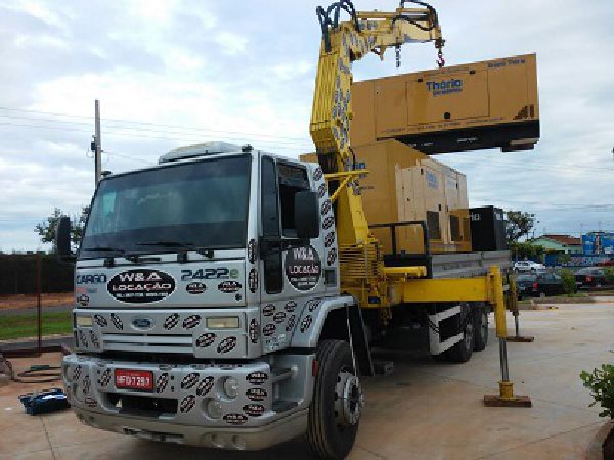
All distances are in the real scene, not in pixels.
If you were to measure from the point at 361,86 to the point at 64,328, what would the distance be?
37.0 feet

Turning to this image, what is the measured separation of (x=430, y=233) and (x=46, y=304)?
76.9ft

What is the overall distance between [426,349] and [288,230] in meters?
3.70

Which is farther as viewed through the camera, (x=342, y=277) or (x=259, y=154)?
(x=342, y=277)

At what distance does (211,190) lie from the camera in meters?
4.21

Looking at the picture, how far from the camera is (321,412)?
421 centimetres

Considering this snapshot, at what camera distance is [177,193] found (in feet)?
14.2

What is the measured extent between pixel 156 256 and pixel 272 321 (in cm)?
98

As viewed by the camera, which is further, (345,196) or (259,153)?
(345,196)

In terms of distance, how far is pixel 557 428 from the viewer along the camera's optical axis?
533cm

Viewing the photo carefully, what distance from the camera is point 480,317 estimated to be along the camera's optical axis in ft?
31.9

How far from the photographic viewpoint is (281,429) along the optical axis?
12.5 feet

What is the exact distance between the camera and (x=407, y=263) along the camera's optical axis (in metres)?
6.31

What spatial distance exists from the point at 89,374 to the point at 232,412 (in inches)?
50.4

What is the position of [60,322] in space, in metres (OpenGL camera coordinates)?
(-7.75, -2.92, -17.53)

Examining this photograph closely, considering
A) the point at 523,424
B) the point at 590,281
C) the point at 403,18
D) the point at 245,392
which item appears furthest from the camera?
the point at 590,281

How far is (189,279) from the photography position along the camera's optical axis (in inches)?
154

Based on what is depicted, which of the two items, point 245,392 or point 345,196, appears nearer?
point 245,392

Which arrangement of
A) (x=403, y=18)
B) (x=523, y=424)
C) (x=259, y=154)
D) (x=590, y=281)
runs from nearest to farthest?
1. (x=259, y=154)
2. (x=523, y=424)
3. (x=403, y=18)
4. (x=590, y=281)

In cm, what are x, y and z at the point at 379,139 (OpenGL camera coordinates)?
(113, 142, -875)

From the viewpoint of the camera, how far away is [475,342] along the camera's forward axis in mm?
9625

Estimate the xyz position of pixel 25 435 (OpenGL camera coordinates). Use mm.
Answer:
(-2909, -2127, -5742)

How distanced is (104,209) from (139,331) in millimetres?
1229
